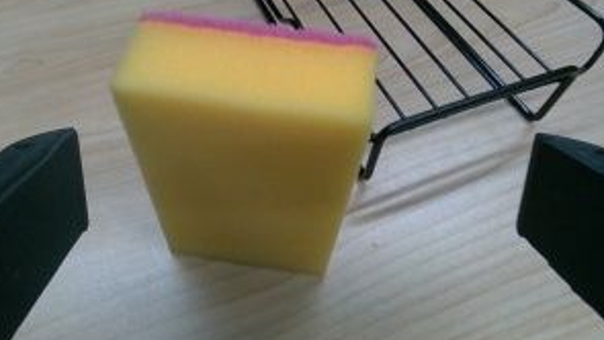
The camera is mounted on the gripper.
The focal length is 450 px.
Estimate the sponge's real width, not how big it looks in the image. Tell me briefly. About 6.6 centimeters.
